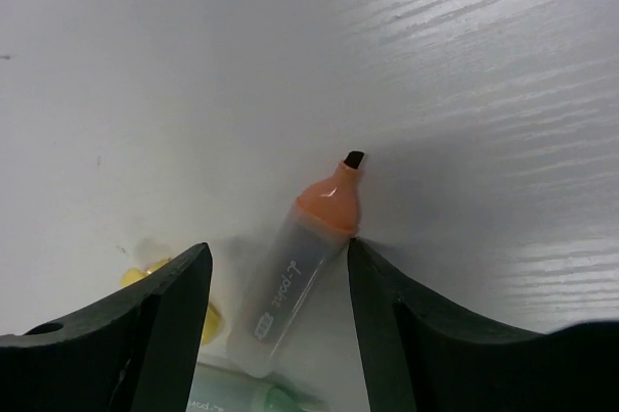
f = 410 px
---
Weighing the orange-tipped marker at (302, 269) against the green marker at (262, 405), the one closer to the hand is the orange-tipped marker.
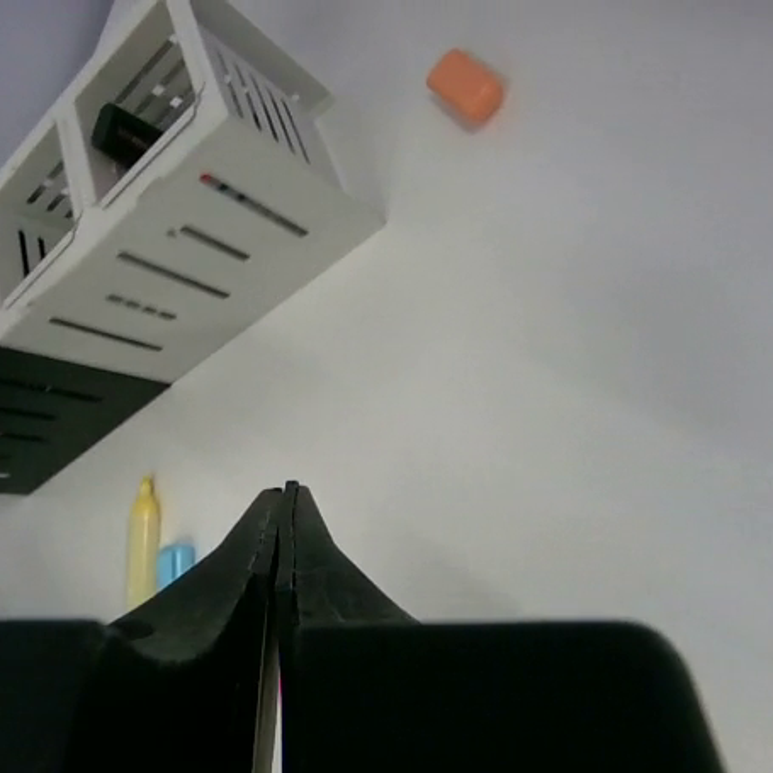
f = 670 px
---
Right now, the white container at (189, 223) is 21.5 centimeters from the gripper tips.
